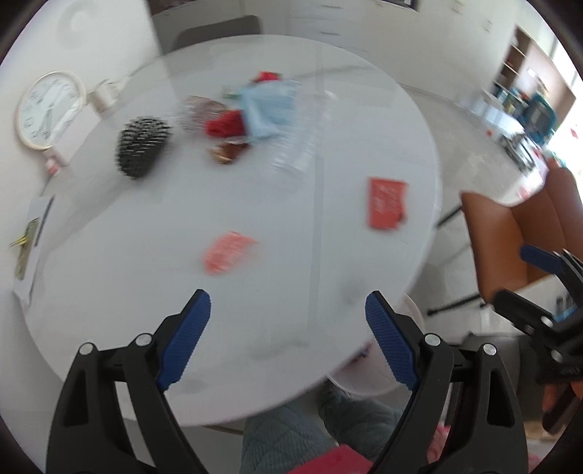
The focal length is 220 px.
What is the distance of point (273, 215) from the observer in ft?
0.951

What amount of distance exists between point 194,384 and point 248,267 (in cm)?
15.9

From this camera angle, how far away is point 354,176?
315 mm

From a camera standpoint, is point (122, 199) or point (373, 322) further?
point (122, 199)

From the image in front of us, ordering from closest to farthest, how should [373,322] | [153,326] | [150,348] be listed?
1. [150,348]
2. [373,322]
3. [153,326]

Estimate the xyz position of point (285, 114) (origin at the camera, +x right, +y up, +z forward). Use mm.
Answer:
(-3, 205, 336)

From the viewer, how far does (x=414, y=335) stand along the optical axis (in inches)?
2.88

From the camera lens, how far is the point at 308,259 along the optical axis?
26.5 centimetres

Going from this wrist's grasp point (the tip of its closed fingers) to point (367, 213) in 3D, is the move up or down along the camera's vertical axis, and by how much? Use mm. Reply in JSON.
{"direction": "up", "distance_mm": 68}

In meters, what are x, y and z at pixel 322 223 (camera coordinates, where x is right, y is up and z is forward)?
(0.045, 0.018, 0.284)

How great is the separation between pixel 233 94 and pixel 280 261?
37.3 centimetres

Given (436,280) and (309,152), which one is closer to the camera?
(309,152)

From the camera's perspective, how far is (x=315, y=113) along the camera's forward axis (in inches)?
14.99

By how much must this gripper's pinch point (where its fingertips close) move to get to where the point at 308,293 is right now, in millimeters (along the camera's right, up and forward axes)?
(24, -29, 118)

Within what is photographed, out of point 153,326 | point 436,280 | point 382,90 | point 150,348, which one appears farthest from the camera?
point 436,280

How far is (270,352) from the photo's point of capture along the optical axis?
0.222m

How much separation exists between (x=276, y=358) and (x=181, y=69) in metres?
0.840

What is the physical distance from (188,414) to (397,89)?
0.770 metres

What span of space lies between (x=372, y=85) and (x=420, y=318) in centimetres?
57.8

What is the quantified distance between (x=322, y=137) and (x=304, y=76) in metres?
0.255

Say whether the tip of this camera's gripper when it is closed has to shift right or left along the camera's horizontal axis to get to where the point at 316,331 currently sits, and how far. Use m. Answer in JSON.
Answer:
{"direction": "right", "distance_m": 0.032}

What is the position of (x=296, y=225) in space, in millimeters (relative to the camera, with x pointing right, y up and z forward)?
(11, 16, 283)

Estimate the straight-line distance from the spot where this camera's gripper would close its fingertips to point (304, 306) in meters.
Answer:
0.121

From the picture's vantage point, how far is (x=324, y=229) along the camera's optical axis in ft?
0.920

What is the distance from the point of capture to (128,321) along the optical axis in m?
0.231

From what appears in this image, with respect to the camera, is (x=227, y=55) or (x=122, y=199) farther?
(x=227, y=55)

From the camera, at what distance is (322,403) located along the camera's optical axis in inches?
28.23
